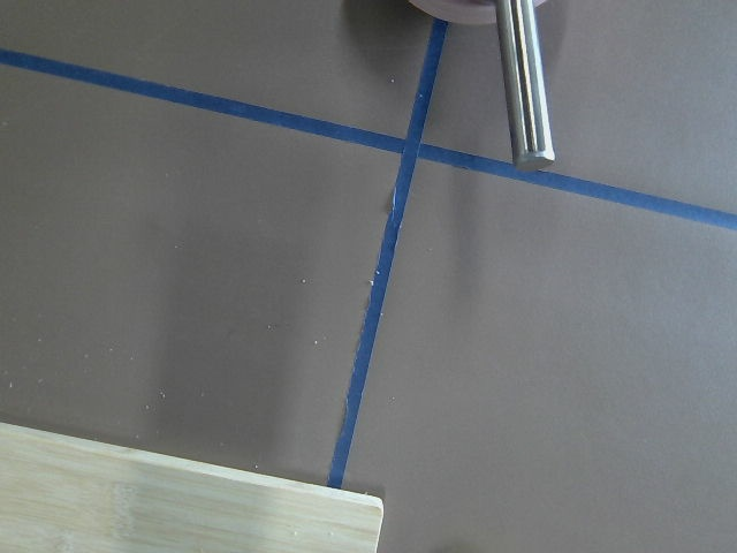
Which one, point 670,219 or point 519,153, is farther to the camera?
point 670,219

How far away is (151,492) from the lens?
35.2cm

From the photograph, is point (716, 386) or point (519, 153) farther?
point (716, 386)

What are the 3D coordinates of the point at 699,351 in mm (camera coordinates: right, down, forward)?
(228, 53, 367)

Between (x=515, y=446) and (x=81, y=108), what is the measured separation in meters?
0.377

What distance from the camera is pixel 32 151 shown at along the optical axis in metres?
0.362

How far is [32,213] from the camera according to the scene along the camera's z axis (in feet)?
1.192

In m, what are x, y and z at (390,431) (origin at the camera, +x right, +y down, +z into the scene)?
(0.014, 0.108, 0.367)

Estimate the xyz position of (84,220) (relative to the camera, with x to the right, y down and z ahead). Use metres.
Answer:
(-0.195, -0.037, 0.363)

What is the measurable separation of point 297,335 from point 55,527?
20.3cm

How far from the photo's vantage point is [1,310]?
1.197 feet

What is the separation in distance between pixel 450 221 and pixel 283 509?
0.223m

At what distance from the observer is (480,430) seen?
367mm

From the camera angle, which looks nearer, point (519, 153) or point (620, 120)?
point (519, 153)

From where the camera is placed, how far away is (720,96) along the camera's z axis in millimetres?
363

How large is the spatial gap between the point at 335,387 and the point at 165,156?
19.6cm

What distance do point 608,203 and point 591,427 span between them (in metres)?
0.155

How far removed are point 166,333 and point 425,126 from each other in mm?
227

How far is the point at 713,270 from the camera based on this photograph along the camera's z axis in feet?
1.201

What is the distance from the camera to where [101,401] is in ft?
1.200

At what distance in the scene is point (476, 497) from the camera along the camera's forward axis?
36.8 centimetres
